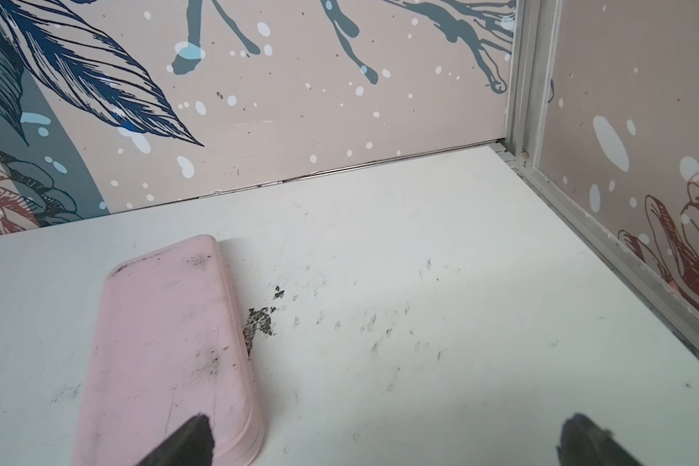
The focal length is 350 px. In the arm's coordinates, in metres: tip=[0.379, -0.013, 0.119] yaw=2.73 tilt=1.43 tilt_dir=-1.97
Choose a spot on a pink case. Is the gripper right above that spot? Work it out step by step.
Pink case: at (168, 358)
Where the gripper would land: below the image
Offset right in the image ≈ -0.141 m
Offset up in the image ≈ 0.089 m
Image right, in the arm's axes = (cos(yaw), sin(yaw)) = (cos(2.73), sin(2.73)) = (-0.916, 0.400)
Image up, in the arm's axes = (-sin(yaw), cos(yaw)) = (-0.400, -0.916)
Move = offset right × image right + offset up × image up = -0.141 × (-0.916, 0.400) + 0.089 × (-0.400, -0.916) = (0.094, -0.138) m
New position = tip + move = (0.379, -0.013) + (0.094, -0.138) = (0.473, -0.151) m
Length of the move = √(0.094² + (-0.138)²) = 0.167 m
Lined up (within 0.02 m)? 0.167 ≥ 0.02, so no
